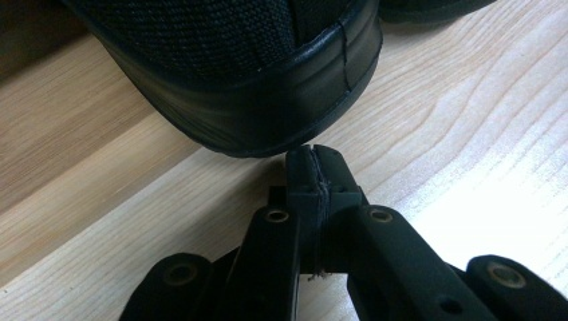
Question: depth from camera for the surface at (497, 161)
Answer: 0.117 m

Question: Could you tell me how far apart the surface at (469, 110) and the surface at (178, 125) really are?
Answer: 0.119 m

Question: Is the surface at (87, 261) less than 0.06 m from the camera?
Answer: no

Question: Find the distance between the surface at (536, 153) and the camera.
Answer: 0.117 m

